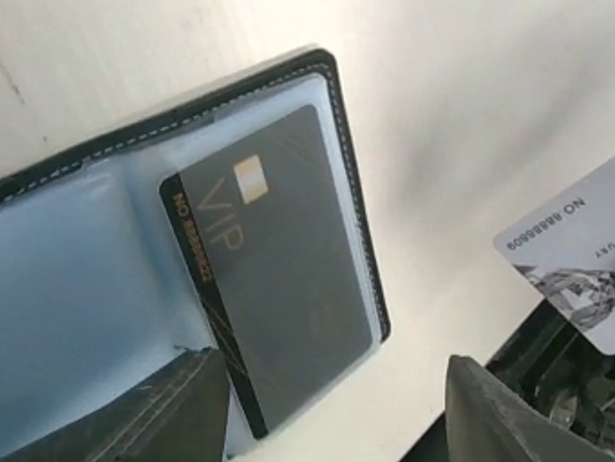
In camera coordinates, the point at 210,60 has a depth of 0.19 metres.
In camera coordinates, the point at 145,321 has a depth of 0.18 metres.
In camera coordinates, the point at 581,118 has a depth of 0.34 metres.
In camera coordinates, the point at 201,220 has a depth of 0.19 metres.
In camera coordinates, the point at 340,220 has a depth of 0.22 metres.
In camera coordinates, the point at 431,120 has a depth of 0.26 metres.
